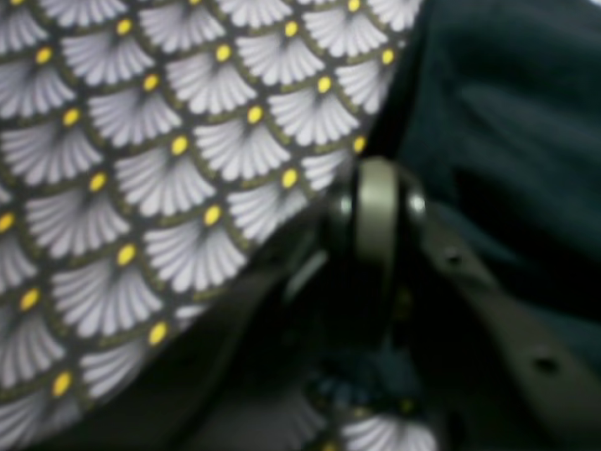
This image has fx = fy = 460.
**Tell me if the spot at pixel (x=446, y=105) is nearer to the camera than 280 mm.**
yes

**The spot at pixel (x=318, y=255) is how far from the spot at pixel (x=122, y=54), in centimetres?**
approx. 12.1 cm

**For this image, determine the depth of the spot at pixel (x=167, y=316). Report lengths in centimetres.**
approx. 14.3 cm

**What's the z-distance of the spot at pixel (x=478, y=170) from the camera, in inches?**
approx. 5.5 in

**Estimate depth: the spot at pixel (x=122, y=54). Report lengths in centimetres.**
approx. 17.0 cm

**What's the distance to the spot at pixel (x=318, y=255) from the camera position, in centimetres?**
approx. 9.4 cm

